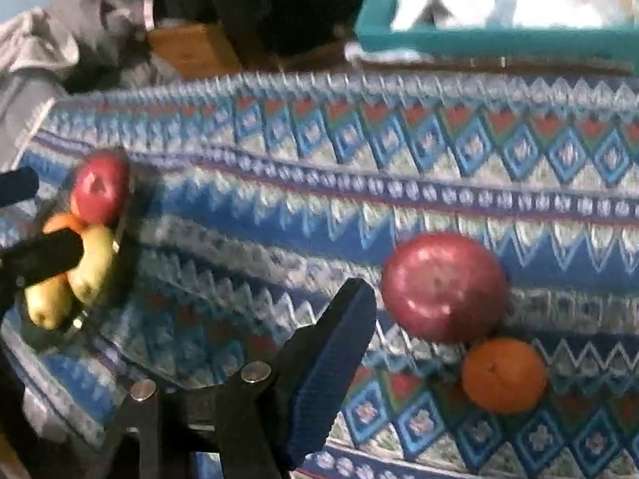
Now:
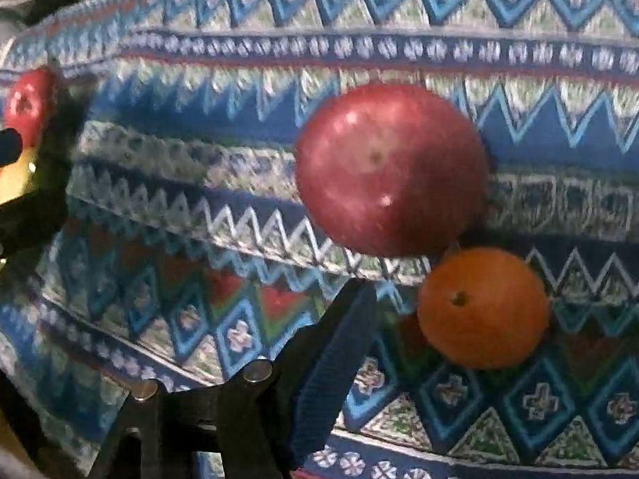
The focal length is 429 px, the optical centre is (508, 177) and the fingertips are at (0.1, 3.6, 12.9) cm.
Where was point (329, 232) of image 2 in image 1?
[406, 329]
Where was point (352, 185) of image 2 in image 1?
[423, 300]
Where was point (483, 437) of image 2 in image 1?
[502, 462]
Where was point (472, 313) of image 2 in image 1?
[498, 376]
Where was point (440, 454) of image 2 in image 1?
[473, 474]
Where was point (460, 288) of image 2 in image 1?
[492, 361]
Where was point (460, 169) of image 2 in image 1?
[492, 290]
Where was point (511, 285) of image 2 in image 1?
[523, 360]
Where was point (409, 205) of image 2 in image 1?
[461, 312]
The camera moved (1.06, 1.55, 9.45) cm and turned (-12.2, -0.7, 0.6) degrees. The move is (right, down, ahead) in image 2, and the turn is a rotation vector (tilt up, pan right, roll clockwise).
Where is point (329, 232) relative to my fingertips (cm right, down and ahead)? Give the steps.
In image 1: (406, 329)
Lens distortion: noticeable, but triangulation still works here
Corrected for the turn = (406, 329) rotated by (12.2, 0.7, -0.6) degrees = (418, 233)
Parallax in x = 418 − 329 = 89 px
Pixels from centre = 418 − 508 = -90 px
Depth = (focal length × move right − pixels from centre × move ahead) ÷ parallax = (429 × 1.06 − (-90) × 9.45) ÷ 89 = (454.74 − (-850.5)) ÷ 89 = 1305.24 ÷ 89 = 14.7 cm
Right of the camera ≈ -6.6 cm
Down from the camera ≈ 2.0 cm
Offset = (right, down, depth) − fingertips = (-6.6, 2.0, 14.7) − (0.1, 3.6, 12.9) = (-6.7, -1.6, 1.8) cm
Between the fingers? no
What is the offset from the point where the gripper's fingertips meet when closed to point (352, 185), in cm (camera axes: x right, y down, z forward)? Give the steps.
In image 1: (423, 300)
Lens distortion: small
Corrected for the turn = (423, 300) rotated by (12.2, 0.7, -0.6) degrees = (432, 206)
Parallax in x = 432 − 352 = 80 px
Pixels from centre = 432 − 508 = -76 px
Depth = (focal length × move right − pixels from centre × move ahead) ÷ parallax = (429 × 1.06 − (-76) × 9.45) ÷ 80 = (454.74 − (-718.2)) ÷ 80 = 1172.94 ÷ 80 = 14.7 cm
Right of the camera ≈ -5.6 cm
Down from the camera ≈ 0.3 cm
Offset = (right, down, depth) − fingertips = (-5.6, 0.3, 14.7) − (0.1, 3.6, 12.9) = (-5.7, -3.3, 1.8) cm
Between the fingers? no
